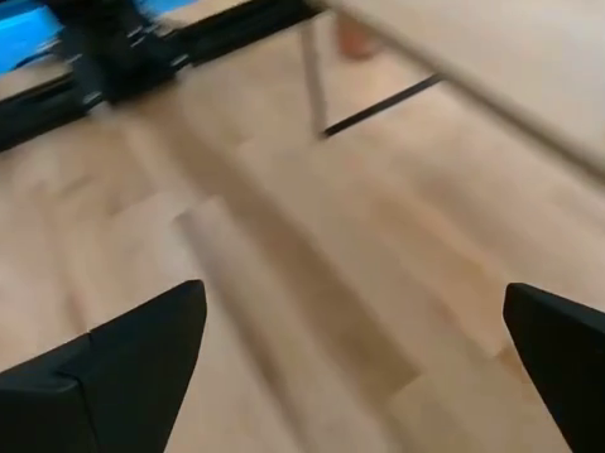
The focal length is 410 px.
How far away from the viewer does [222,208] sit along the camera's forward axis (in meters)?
0.369

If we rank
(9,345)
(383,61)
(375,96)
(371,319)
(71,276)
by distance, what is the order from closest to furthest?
(371,319)
(9,345)
(71,276)
(375,96)
(383,61)

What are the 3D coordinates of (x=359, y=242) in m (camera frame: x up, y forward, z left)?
(-0.013, 0.323, -0.046)

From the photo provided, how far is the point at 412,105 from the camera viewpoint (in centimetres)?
41.4

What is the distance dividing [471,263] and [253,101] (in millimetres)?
296

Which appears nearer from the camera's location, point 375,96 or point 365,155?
point 365,155

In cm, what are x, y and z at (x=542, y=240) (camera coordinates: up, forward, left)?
(-1.0, 29.6, -18.1)

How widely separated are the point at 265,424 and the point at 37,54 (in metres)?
0.617

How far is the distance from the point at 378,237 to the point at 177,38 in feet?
1.265

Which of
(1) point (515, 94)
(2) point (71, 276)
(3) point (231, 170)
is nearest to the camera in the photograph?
(1) point (515, 94)

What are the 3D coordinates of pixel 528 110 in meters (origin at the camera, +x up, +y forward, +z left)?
(0.051, 0.174, -0.100)

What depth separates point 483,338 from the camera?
0.856 feet

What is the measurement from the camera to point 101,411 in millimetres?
65

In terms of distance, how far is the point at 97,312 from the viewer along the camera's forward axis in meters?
0.323

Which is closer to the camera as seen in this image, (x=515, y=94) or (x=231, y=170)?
(x=515, y=94)

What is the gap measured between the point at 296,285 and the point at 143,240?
0.145 meters

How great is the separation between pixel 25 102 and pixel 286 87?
0.304 meters

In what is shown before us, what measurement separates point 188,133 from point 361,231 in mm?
228

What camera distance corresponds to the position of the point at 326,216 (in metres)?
0.344

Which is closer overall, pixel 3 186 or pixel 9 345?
pixel 9 345

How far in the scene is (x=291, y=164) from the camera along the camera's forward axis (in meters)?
0.389

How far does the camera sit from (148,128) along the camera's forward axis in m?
0.461

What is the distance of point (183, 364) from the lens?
0.093 metres
